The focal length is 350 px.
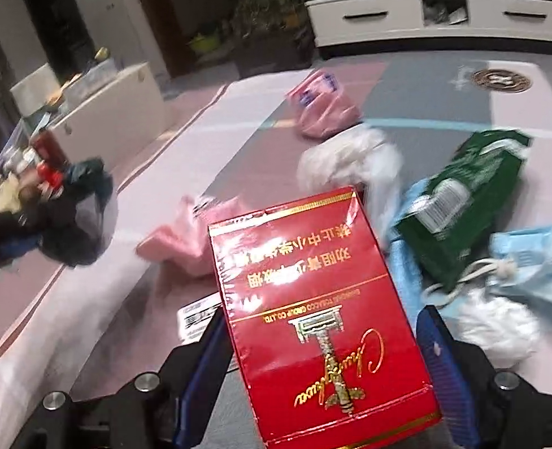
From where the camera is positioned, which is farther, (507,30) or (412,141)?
(507,30)

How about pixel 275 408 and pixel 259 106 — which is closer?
pixel 275 408

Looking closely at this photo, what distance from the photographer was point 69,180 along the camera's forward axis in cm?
21.1

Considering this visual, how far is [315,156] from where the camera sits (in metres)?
0.248

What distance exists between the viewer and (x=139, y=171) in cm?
46.7

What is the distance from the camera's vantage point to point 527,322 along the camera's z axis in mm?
128

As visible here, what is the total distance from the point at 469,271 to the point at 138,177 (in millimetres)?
419

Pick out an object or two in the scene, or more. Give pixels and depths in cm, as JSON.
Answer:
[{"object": "pink wrapper", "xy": [179, 245], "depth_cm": 22.4}, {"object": "red carton", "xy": [321, 310], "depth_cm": 10.7}, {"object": "white plastic bag", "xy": [349, 163], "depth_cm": 23.6}, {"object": "white wad", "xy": [499, 321], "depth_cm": 13.1}, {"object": "green packet", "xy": [465, 202], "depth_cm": 17.9}]

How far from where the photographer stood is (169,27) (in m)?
2.552

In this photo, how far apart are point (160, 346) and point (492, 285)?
0.759 feet

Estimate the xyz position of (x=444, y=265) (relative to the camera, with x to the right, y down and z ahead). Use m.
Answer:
(0.097, 0.024, 0.185)

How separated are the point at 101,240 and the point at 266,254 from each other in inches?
6.06

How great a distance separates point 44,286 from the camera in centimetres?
35.3

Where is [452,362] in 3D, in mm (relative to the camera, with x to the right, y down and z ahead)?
(45, 37, 78)

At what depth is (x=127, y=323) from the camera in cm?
26.7

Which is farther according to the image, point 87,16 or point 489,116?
point 87,16

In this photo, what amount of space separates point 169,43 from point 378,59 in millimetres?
1885

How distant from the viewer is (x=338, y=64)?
1.713 m
